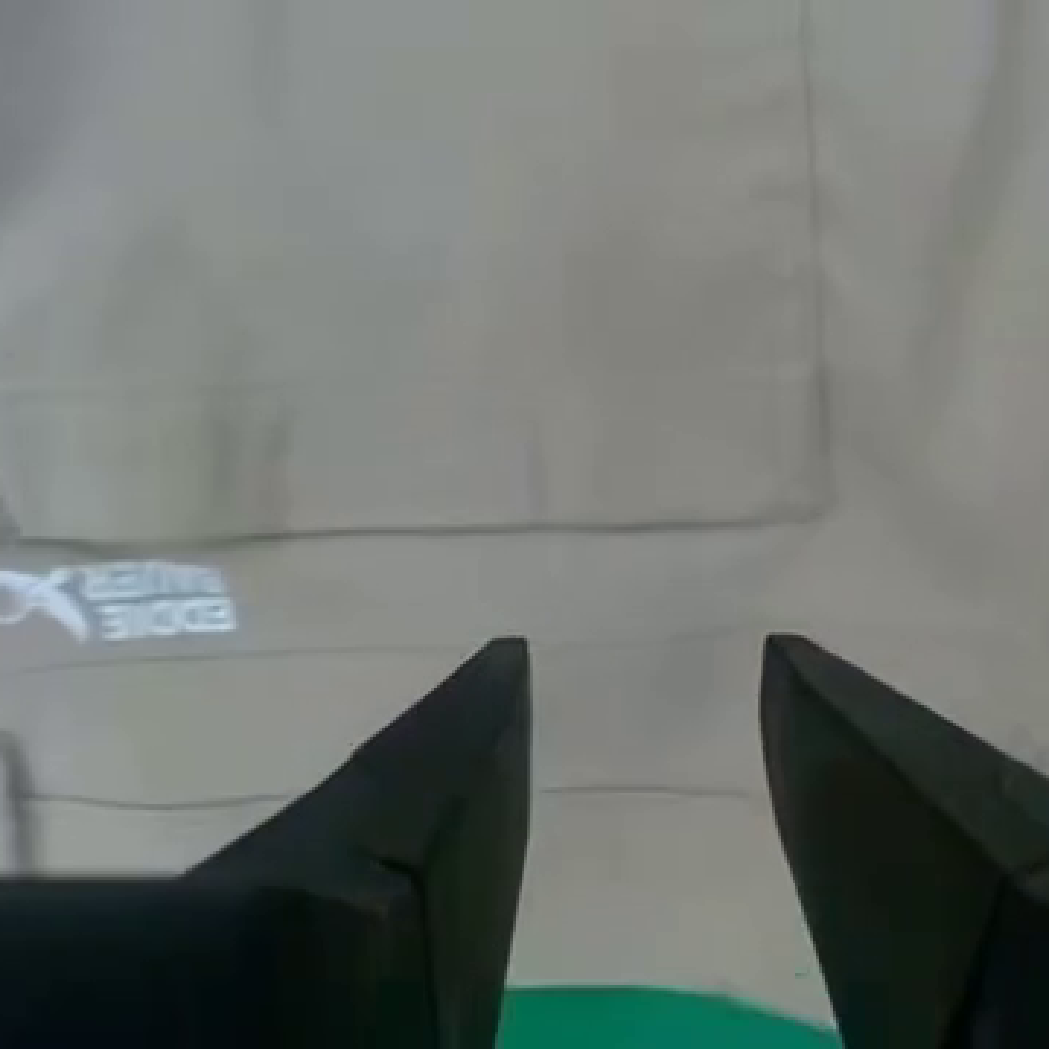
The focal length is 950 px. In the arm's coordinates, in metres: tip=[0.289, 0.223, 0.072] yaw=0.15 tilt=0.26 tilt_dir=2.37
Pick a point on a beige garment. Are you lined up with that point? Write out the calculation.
Beige garment: pixel (636, 330)
Where the gripper would land: (678, 574)
Offset right in the picture: about -0.008 m
Offset up in the picture: about 0.044 m
Picture right, in the arm's axes = (cos(yaw), sin(yaw)) = (cos(0.15), sin(0.15)) = (0.989, 0.149)
Picture up, in the arm's axes = (-sin(yaw), cos(yaw)) = (-0.149, 0.989)
Move = offset right * picture right + offset up * picture up = -0.008 * (0.989, 0.149) + 0.044 * (-0.149, 0.989) = (-0.014, 0.042) m
Target = tip + move = (0.289, 0.223) + (-0.014, 0.042) = (0.275, 0.265) m
Length of the move = sqrt((-0.014)^2 + 0.042^2) = 0.044 m
Lined up (within 0.02 m)? 0.044 >= 0.02, so no
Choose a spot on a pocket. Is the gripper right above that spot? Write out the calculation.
Pocket: pixel (365, 252)
Where the gripper would land: (678, 574)
Offset right in the picture: about -0.053 m
Offset up in the picture: about 0.057 m
Picture right, in the arm's axes = (cos(yaw), sin(yaw)) = (cos(0.15), sin(0.15)) = (0.989, 0.149)
Picture up, in the arm's axes = (-sin(yaw), cos(yaw)) = (-0.149, 0.989)
Move = offset right * picture right + offset up * picture up = -0.053 * (0.989, 0.149) + 0.057 * (-0.149, 0.989) = (-0.061, 0.048) m
Target = tip + move = (0.289, 0.223) + (-0.061, 0.048) = (0.228, 0.271) m
Length of the move = sqrt((-0.061)^2 + 0.048^2) = 0.078 m
Lined up (within 0.02 m)? 0.078 >= 0.02, so no
